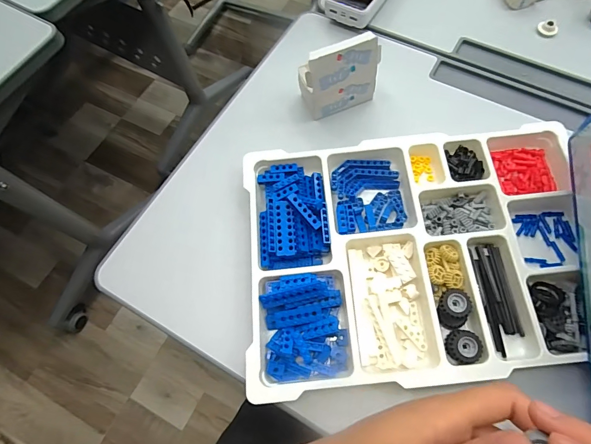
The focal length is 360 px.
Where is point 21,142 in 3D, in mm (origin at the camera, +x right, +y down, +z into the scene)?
(-817, -239, 1153)

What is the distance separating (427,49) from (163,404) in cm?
98.0

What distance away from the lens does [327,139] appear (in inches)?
18.71

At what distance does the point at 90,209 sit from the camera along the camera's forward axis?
1.204 m

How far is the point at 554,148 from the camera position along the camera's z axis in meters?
0.403

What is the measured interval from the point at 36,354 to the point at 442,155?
47.66 inches

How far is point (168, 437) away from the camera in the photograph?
2.972 feet

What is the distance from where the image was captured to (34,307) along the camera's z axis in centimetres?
110.8

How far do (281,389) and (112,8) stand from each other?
1.018m

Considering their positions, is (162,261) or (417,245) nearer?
(417,245)

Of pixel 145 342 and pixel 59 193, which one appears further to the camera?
pixel 59 193

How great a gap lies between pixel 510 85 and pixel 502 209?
0.196 metres

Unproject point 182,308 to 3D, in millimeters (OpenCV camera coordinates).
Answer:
(-150, 116, 496)

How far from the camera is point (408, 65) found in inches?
19.52

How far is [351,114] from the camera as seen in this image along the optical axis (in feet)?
1.573

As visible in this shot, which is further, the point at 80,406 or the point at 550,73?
the point at 80,406

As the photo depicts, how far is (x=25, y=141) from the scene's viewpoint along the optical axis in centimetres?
116.3

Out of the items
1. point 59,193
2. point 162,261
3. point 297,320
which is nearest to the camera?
point 297,320

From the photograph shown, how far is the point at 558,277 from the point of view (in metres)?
0.363

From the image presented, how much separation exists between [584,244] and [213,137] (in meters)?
0.429

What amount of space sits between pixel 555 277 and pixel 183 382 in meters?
0.862

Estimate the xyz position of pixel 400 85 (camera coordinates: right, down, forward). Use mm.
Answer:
(145, -187, 486)

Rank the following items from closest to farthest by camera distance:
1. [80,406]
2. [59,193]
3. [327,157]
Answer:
[327,157]
[80,406]
[59,193]
